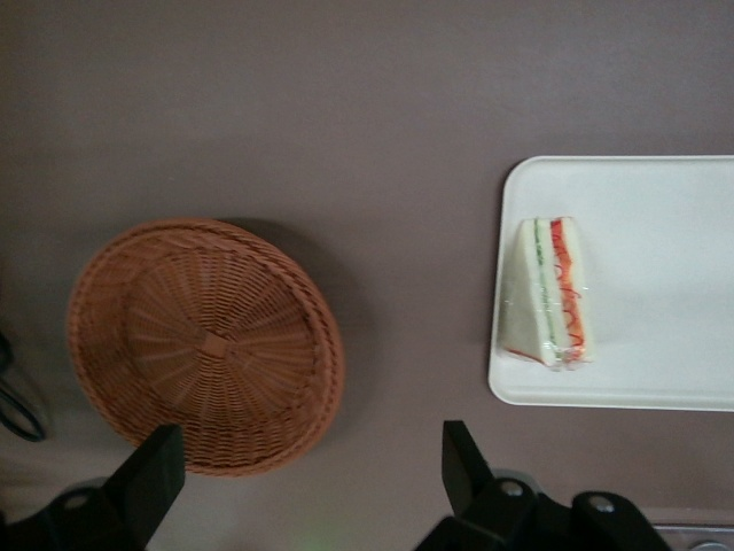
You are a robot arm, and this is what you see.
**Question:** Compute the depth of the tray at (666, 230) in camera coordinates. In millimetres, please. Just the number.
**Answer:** 431

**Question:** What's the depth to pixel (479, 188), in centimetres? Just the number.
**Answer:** 43.6

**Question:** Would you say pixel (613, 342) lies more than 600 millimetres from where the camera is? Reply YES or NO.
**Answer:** NO.

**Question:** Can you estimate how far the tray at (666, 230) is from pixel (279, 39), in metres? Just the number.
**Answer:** 0.412

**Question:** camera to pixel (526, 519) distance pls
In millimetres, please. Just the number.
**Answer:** 95

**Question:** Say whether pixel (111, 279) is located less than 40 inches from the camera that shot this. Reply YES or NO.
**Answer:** YES.

